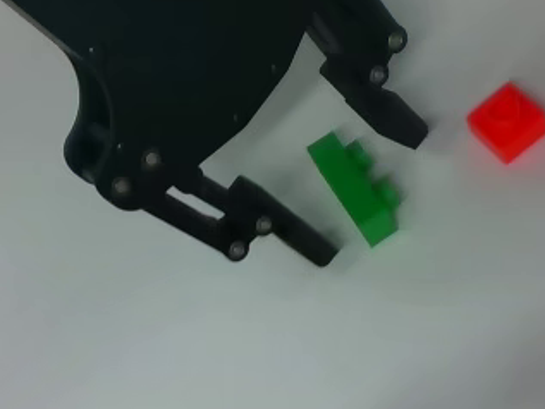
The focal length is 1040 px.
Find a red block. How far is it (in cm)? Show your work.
Position in the image: (509, 122)
Edges: (485, 143), (535, 101)
Span in pixels = √((535 - 485)² + (143 - 101)²) = 65 px
Physical span ≈ 1.8 cm
Distance = focal length · physical span / span in pixels = 1040 · 1.8 / 65 = 28.8 cm
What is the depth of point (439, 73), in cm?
31.3
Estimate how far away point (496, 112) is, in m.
0.291
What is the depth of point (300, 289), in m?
0.303
